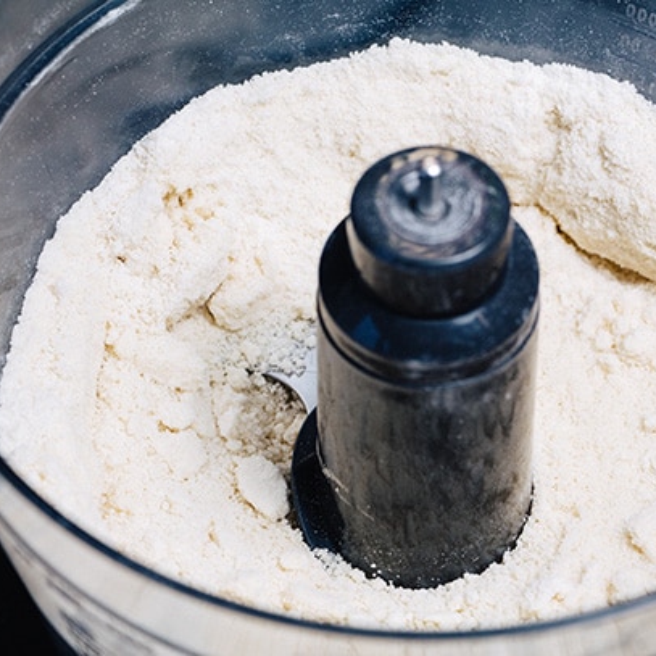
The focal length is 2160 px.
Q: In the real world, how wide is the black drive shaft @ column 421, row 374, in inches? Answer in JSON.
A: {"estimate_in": 1.7}
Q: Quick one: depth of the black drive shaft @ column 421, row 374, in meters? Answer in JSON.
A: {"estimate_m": 0.411}
